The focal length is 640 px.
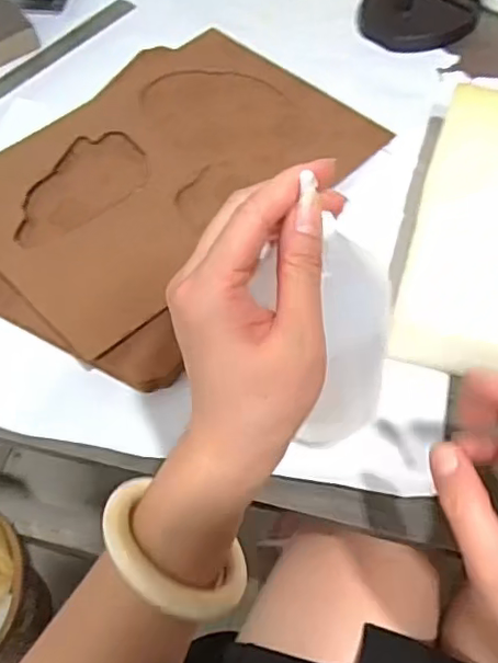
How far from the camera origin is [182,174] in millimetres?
560

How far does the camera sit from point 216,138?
0.580 meters

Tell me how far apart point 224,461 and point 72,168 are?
37.4cm

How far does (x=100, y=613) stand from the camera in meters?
0.297

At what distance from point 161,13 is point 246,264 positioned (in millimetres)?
554

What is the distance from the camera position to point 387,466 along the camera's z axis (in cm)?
42.0

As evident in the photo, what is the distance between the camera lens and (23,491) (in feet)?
3.861

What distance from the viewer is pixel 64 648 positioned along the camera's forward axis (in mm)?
292

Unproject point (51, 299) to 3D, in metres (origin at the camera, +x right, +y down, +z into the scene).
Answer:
(-0.152, -0.024, 0.487)

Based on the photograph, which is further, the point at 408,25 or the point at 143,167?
the point at 408,25

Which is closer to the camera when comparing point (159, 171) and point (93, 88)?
point (159, 171)

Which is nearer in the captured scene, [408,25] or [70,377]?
[70,377]

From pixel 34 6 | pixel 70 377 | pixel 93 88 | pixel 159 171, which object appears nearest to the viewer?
pixel 70 377

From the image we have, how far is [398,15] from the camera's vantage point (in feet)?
2.240

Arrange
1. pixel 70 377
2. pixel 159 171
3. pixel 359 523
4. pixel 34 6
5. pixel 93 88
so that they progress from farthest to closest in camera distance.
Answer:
pixel 34 6 → pixel 93 88 → pixel 159 171 → pixel 70 377 → pixel 359 523

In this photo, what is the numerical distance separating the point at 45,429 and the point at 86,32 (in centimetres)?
48.4

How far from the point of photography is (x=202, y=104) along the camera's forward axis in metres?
0.600

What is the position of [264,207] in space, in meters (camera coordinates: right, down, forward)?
(0.007, -0.053, 0.278)

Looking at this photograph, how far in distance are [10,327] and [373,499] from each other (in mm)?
300

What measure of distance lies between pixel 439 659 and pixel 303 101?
1.541 ft

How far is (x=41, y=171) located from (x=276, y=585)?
401 millimetres

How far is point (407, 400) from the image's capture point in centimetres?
45.4

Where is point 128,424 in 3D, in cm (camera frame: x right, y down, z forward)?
(-8.6, 6.7, 45.1)
